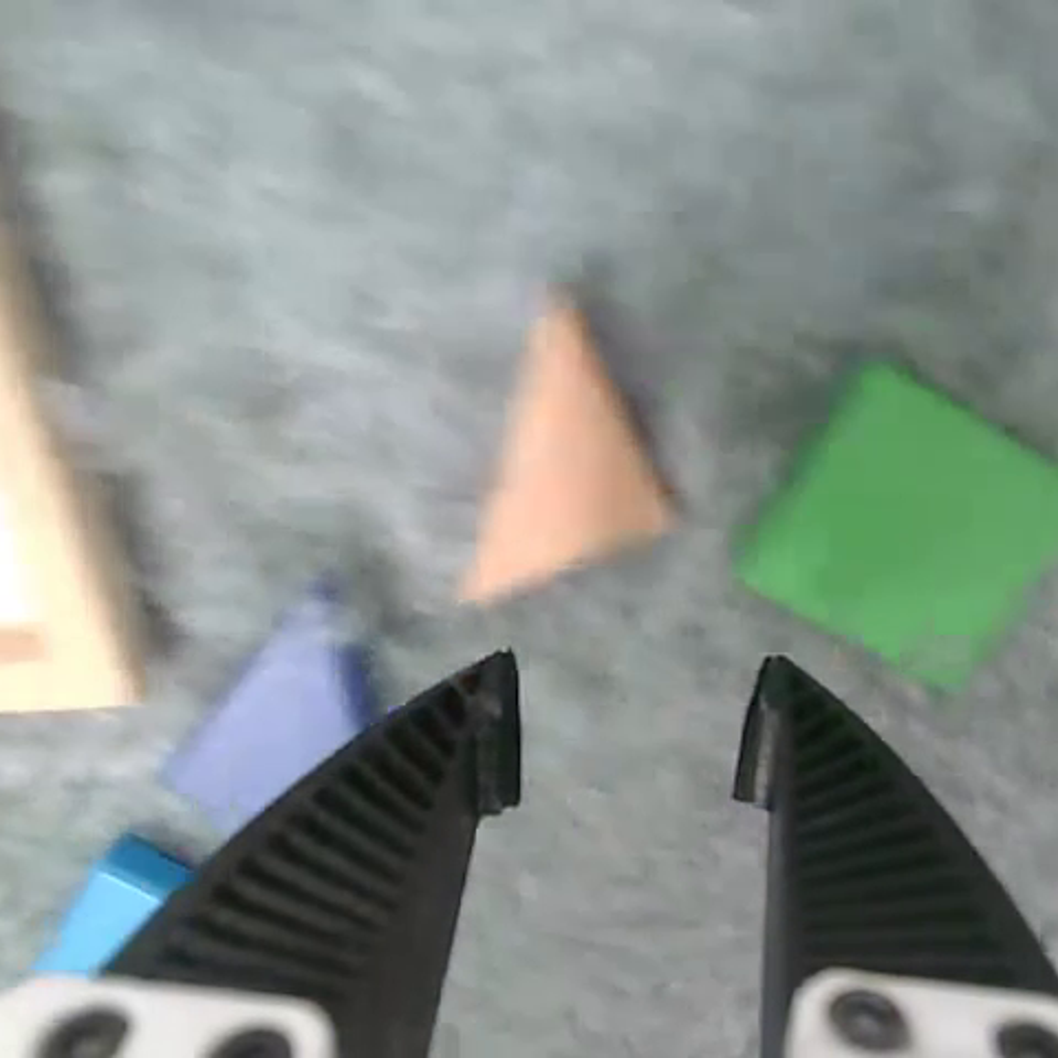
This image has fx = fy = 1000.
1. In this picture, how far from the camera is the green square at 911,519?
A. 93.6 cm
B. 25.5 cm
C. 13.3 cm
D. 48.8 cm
C. 13.3 cm
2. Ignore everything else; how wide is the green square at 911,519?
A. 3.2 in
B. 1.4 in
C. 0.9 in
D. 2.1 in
B. 1.4 in
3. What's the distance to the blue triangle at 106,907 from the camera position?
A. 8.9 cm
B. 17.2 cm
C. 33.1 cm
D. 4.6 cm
B. 17.2 cm
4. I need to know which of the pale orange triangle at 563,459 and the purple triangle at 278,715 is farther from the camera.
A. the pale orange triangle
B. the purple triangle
B. the purple triangle
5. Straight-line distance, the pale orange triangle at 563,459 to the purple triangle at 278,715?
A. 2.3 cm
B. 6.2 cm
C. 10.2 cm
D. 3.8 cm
B. 6.2 cm
